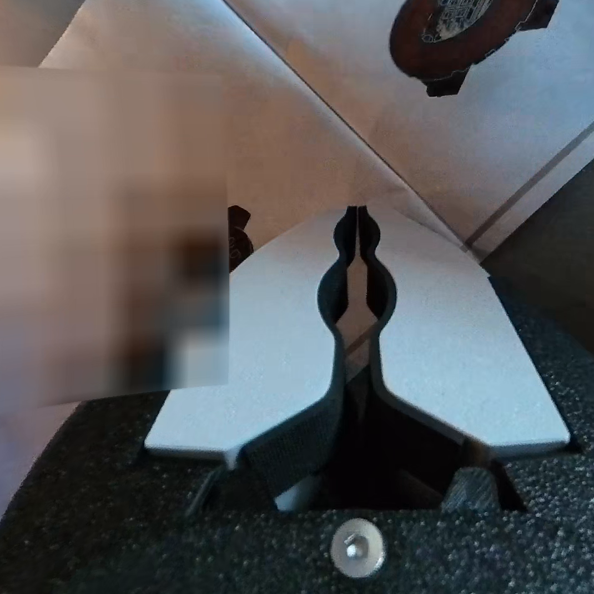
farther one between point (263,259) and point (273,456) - point (263,259)
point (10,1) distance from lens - 20.0 centimetres
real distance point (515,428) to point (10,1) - 25.5 centimetres
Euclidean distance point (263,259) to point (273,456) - 4.6 centimetres
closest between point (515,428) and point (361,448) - point (515,428)
